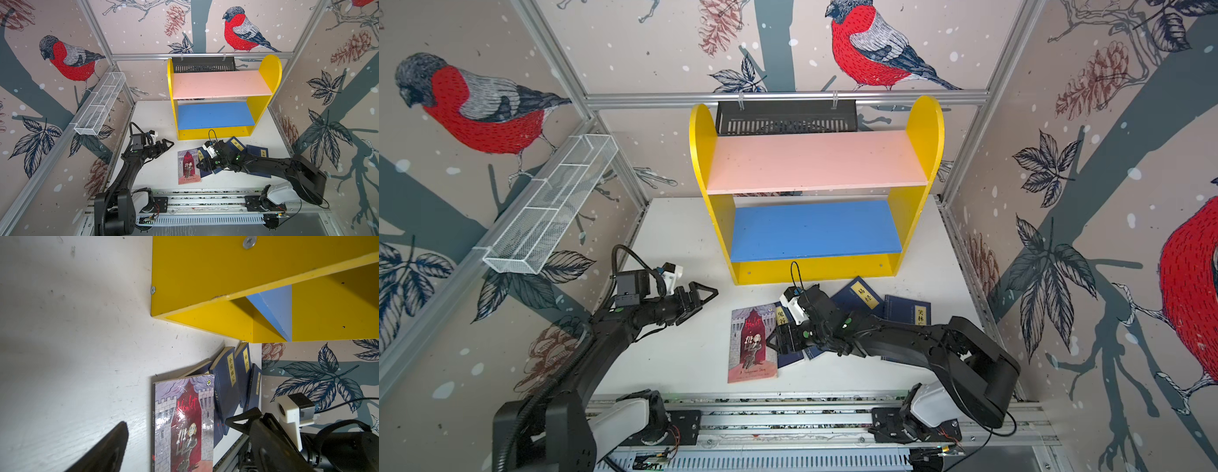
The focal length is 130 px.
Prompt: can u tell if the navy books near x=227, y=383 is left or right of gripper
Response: Right

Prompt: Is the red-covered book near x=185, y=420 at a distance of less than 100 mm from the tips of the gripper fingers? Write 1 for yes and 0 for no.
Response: 0

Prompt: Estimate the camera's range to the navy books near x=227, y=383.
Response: 360 mm

